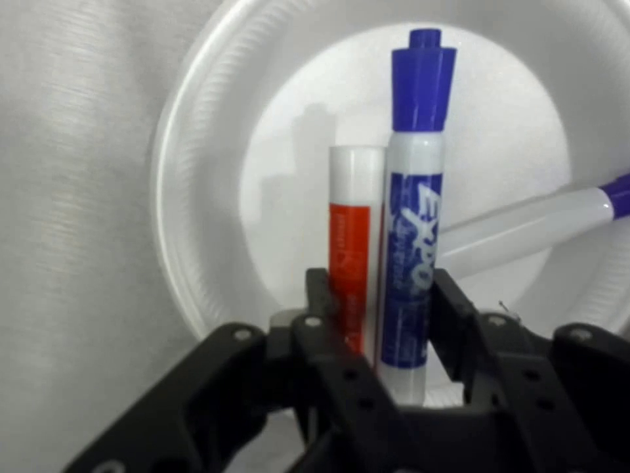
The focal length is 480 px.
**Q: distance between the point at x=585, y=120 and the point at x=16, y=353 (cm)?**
29.5 centimeters

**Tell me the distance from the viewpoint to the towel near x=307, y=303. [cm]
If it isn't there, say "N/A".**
N/A

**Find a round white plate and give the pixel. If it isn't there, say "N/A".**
x=493, y=112

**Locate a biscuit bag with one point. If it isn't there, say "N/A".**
N/A

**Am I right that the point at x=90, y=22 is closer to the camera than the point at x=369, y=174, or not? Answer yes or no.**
No

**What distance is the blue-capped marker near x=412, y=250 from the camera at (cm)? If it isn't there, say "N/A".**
14.6 centimeters

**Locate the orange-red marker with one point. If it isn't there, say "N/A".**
x=350, y=256

